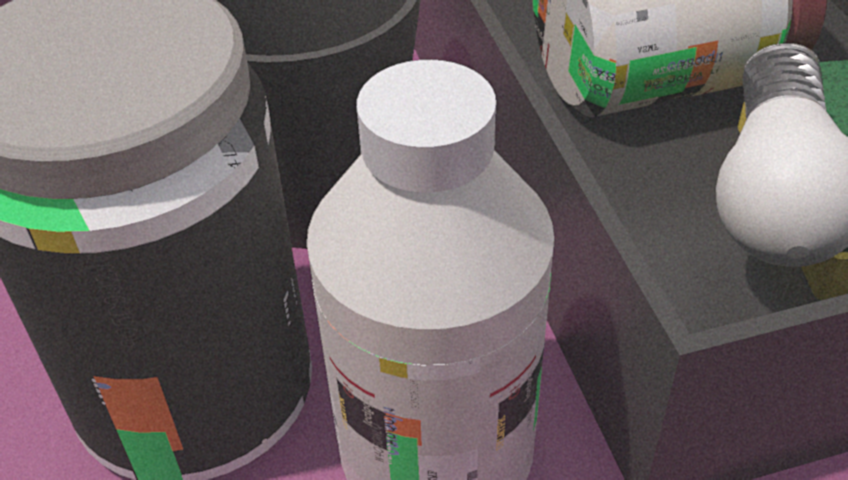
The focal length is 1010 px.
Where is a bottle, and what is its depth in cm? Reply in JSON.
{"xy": [432, 286], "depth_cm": 22.6}
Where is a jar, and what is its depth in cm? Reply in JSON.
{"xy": [149, 232], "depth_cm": 22.9}
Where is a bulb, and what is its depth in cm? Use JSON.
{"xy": [786, 164], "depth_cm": 29.9}
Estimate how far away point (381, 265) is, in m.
0.227
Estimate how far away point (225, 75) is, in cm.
23.0
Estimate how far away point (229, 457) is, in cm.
29.9
